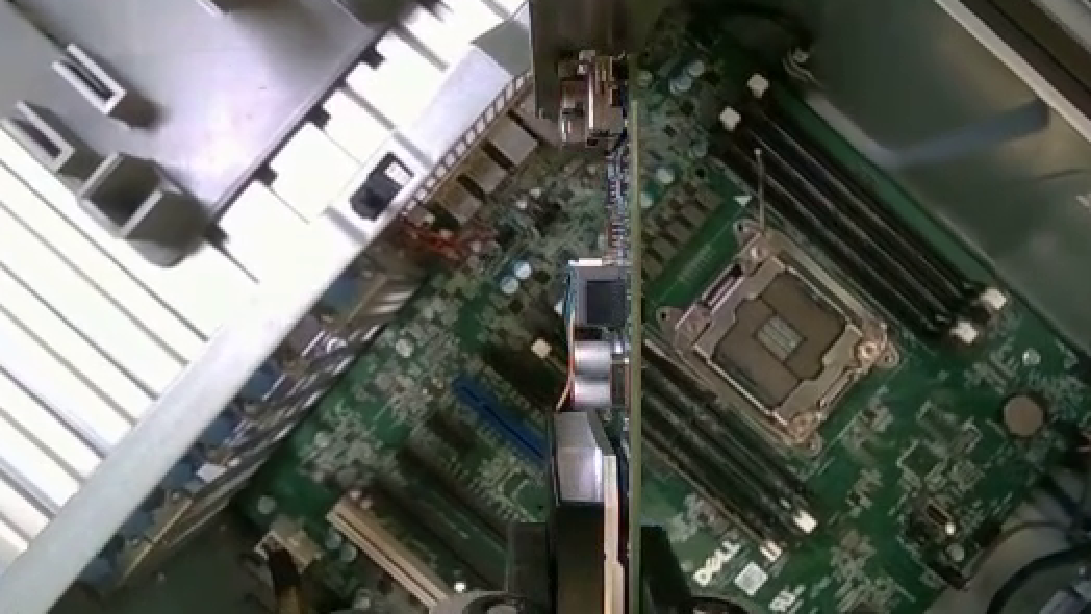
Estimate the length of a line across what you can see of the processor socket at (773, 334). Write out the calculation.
True size ≈ 8.1 cm
Opposite edges: (715, 280), (840, 396)
Apparent size = √((840 − 715)² + (396 − 280)²) = 171 px
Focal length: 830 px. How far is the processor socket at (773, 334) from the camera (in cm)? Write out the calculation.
Distance = focal length × true size ÷ apparent size = 830 × 8.1 ÷ 171 = 39.3 cm
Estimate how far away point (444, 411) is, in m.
0.387
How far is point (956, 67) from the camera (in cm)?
26.9
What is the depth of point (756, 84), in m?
0.369
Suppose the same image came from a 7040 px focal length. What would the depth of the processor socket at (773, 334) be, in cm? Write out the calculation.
Distance = focal length × true size ÷ apparent size = 7040 × 8.1 ÷ 171 = 333.5 cm
